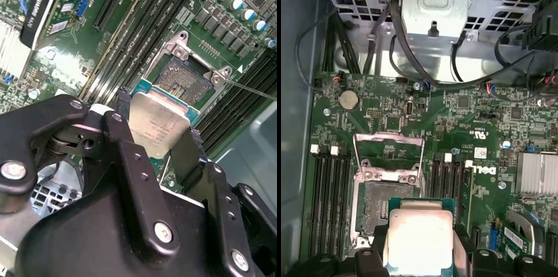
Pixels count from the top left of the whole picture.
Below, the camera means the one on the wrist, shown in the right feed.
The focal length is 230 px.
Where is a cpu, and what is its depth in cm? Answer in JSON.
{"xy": [419, 238], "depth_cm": 14.8}
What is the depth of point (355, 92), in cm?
24.6
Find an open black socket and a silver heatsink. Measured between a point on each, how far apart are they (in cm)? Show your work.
Open black socket: at (378, 206), depth ≈ 24.3 cm
Silver heatsink: at (540, 173), depth ≈ 23.4 cm
Offset in the image plane ≈ 17.1 cm
Depth offset = 24.3 - 23.4 = 0.9 cm
Distance = √(offset in the image plane² + depth offset²) = √(17.1² + 0.9²) = 17.1 cm
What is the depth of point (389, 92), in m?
0.248
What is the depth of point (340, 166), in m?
0.242
